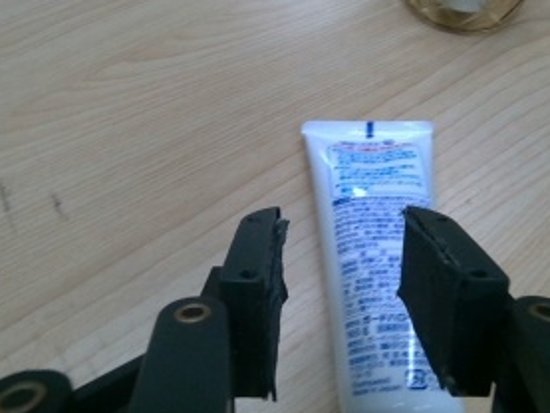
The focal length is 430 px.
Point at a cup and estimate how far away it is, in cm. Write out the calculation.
Location: (465, 4)
Endpoints: (412, 6), (519, 6)
Size in pixels = 519 − 412 = 107 px
Real size ≈ 5.8 cm
Distance = focal length × real size / size in pixels = 430 × 5.8 / 107 = 23.3 cm
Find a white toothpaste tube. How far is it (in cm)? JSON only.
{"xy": [370, 155], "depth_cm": 19.4}
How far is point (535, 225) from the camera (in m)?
0.194
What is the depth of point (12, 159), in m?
0.210
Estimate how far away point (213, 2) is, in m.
0.253
